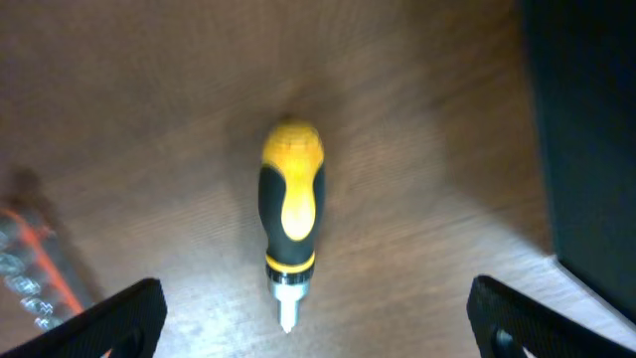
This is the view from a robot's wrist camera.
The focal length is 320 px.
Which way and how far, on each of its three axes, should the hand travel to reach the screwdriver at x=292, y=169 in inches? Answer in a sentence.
To bring the fingertips to the screwdriver at x=292, y=169, the gripper must move 0.4 in left, 0.7 in up and 1.9 in forward.
